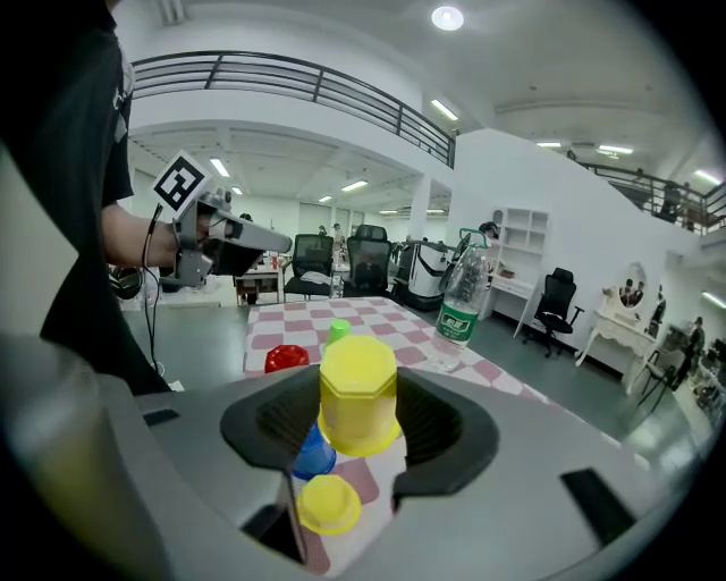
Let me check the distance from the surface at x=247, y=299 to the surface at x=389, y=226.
5.54 meters

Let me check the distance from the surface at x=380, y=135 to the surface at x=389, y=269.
2.16 meters

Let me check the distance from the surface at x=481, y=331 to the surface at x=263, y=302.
3.24 meters

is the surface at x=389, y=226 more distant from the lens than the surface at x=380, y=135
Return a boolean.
True

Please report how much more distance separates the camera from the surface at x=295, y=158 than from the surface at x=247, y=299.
0.51 meters

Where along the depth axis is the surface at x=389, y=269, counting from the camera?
2.77 meters

